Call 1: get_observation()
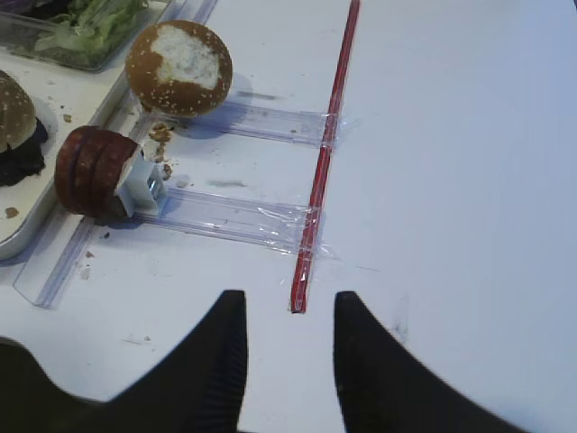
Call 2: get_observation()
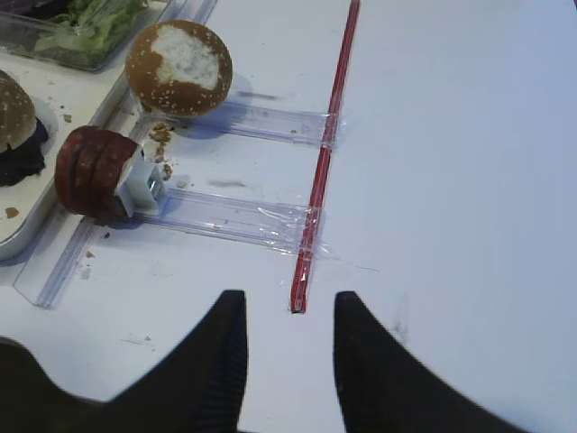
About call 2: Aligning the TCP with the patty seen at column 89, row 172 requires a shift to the left.
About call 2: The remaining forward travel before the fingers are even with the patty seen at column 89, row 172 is 18.3 cm.
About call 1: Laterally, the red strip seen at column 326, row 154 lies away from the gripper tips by 3.2 cm to the right.
